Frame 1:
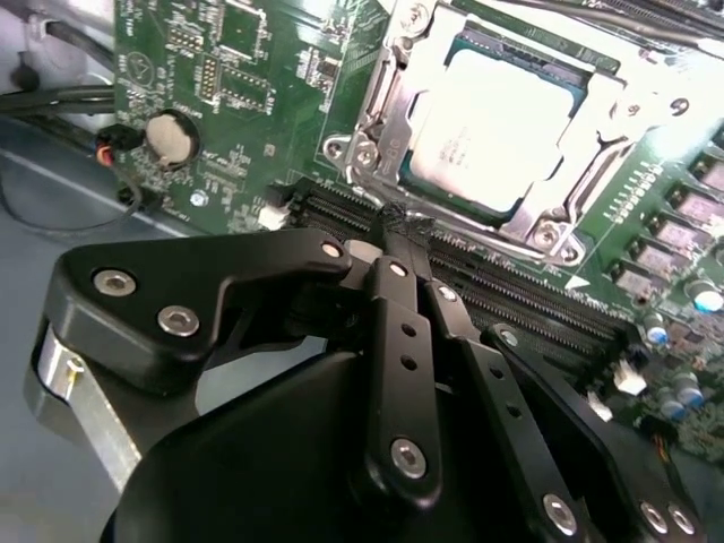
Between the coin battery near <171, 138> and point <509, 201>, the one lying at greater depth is the coin battery near <171, 138>.
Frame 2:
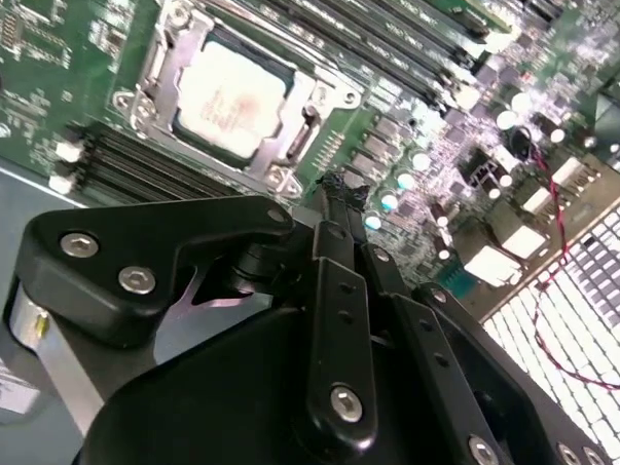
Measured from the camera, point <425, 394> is 7.4 centimeters away.
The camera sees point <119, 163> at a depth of 21.0 centimeters.
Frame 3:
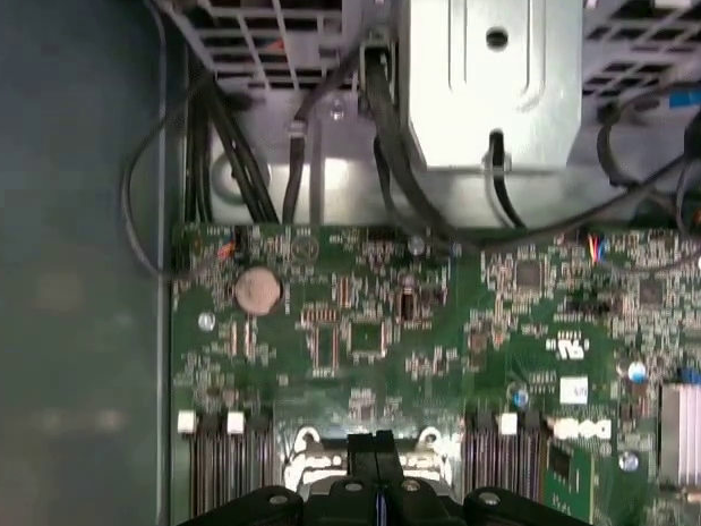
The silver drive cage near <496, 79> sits 12.3 centimeters from the camera.
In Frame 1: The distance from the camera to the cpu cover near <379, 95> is 14.7 centimeters.
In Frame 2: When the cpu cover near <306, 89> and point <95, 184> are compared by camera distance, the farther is point <95, 184>.
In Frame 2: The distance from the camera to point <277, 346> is 7.7 centimeters.
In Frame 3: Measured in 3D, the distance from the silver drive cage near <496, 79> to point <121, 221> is 13.3 centimeters.
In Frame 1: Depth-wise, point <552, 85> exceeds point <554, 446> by 3.4 centimeters.
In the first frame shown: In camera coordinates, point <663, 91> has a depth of 12.8 centimeters.
